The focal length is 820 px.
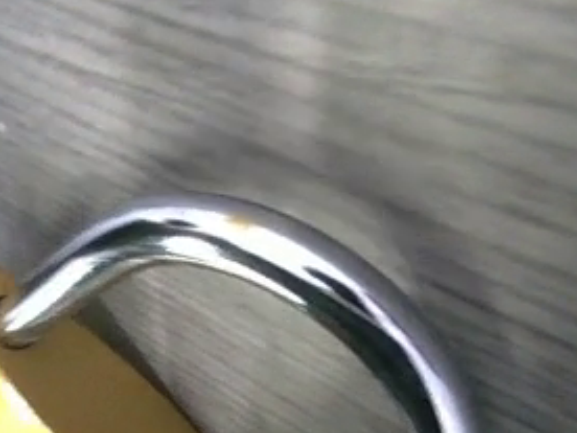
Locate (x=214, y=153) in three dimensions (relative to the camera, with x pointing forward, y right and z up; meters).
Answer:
(0.107, -0.010, 0.008)

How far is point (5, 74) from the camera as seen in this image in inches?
5.17

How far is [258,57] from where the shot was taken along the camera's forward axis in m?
0.090

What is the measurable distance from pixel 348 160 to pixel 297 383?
0.131ft

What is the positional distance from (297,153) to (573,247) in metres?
0.033

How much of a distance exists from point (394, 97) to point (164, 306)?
0.200 ft

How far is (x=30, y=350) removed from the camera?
11.8 centimetres

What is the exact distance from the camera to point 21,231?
153 millimetres

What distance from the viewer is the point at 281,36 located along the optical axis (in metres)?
0.085

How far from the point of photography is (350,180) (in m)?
0.092

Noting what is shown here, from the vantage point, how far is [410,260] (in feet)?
0.307

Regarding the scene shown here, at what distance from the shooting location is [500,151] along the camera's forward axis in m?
0.075

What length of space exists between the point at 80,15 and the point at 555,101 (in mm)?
65

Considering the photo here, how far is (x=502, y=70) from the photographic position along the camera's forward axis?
0.070 metres

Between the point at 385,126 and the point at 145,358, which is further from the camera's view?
the point at 145,358

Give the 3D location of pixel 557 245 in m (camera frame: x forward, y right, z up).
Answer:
(0.078, 0.024, -0.003)

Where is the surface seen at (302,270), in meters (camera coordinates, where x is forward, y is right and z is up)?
(0.087, 0.001, -0.006)

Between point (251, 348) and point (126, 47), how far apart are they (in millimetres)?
45
